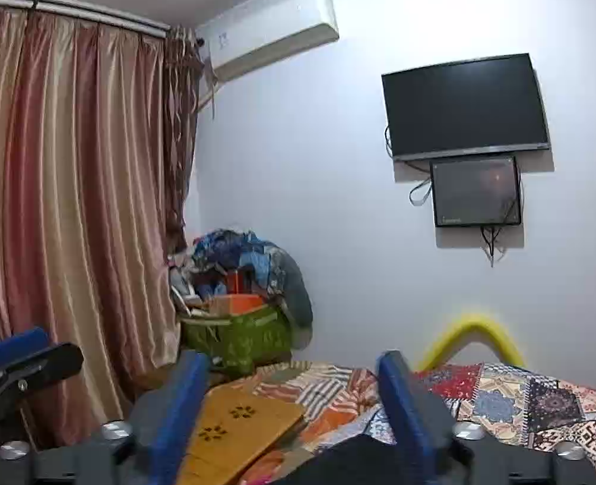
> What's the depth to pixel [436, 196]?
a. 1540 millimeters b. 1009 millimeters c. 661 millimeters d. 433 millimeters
a
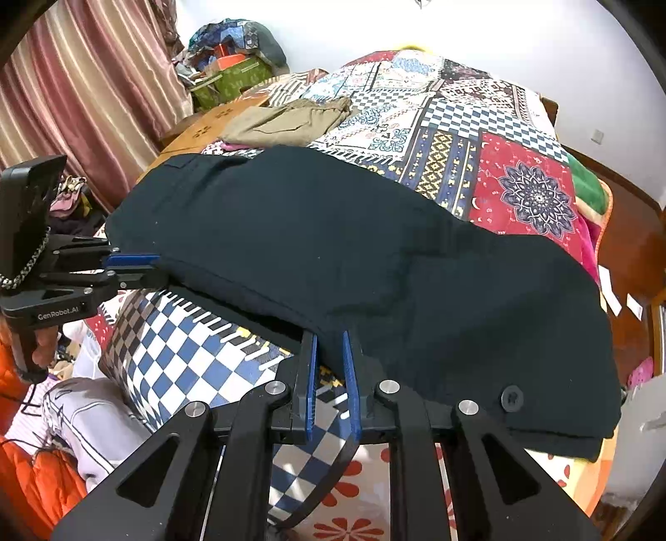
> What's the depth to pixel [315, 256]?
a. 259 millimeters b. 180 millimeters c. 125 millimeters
b
